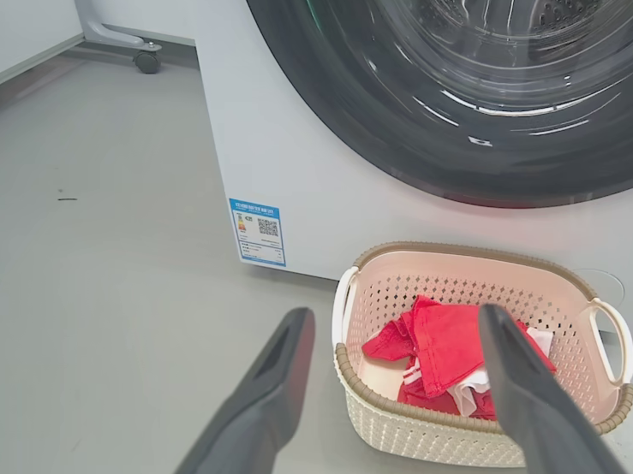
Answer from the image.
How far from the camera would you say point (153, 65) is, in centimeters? 107.6 cm
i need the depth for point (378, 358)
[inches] 19.3 in
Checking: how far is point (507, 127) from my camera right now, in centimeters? 34.5 cm
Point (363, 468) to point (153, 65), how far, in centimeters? 101.3 cm
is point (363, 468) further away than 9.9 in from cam yes
